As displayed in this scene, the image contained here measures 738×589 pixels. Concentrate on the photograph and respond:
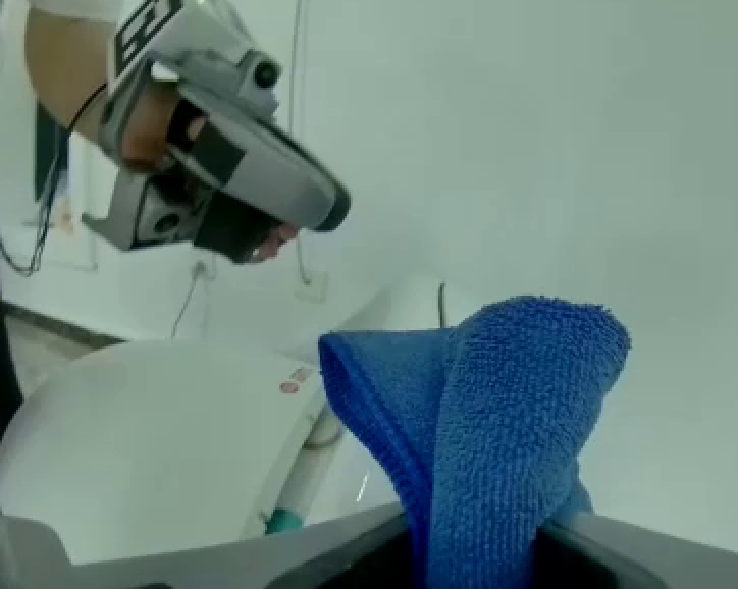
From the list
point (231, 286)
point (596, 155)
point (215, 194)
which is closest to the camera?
point (215, 194)

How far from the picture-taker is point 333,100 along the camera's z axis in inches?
29.30

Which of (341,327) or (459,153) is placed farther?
(341,327)

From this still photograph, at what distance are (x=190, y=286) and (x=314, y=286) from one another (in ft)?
1.41

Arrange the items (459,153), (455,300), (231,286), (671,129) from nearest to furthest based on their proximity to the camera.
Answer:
(671,129) → (459,153) → (455,300) → (231,286)

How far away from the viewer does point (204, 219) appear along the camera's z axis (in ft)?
0.63

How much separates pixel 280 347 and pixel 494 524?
0.99 metres

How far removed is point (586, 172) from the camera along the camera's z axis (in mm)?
567

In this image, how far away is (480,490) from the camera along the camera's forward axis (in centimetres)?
6.1

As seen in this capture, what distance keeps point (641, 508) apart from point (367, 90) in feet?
3.13

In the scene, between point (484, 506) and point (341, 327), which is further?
point (341, 327)

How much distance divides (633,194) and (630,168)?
62mm

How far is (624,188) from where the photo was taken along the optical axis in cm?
43.4

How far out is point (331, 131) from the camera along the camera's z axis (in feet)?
2.52

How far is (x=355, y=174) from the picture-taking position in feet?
2.58

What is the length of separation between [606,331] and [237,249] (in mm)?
197

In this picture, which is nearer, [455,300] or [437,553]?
[437,553]

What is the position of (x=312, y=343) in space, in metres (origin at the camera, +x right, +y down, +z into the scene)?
(-0.172, 0.144, 0.964)

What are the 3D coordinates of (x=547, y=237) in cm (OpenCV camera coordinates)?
(44.4, -16.5, 71.1)

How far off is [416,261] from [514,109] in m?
0.45

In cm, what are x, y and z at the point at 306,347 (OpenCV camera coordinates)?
(-19.3, 15.7, 97.4)

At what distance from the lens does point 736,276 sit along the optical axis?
0.20 m

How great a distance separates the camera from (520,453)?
0.06 m
